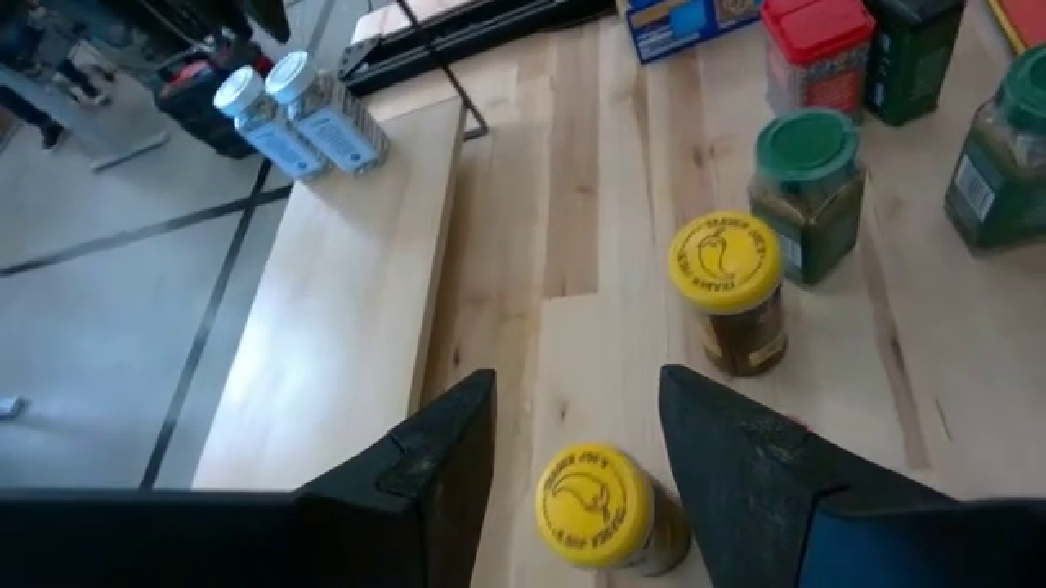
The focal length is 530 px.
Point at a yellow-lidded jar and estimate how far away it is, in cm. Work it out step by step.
Position in the image: (612, 521)
Opposite edges: (567, 559), (649, 477)
Apparent span = √((649 − 567)² + (559 − 477)²) = 116 px
Actual span ≈ 4.6 cm
Distance = focal length × actual span / apparent span = 530 × 4.6 / 116 = 21.0 cm
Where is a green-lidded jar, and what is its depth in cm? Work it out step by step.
Position in the image: (808, 182)
Opposite edges: (749, 187), (860, 203)
Apparent span = √((860 − 749)² + (203 − 187)²) = 112 px
Actual span ≈ 5.6 cm
Distance = focal length × actual span / apparent span = 530 × 5.6 / 112 = 26.5 cm
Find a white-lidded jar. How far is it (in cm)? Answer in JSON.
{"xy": [245, 105], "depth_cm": 45.9}
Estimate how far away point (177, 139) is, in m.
3.223
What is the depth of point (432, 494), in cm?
6.2
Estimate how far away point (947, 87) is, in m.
0.348
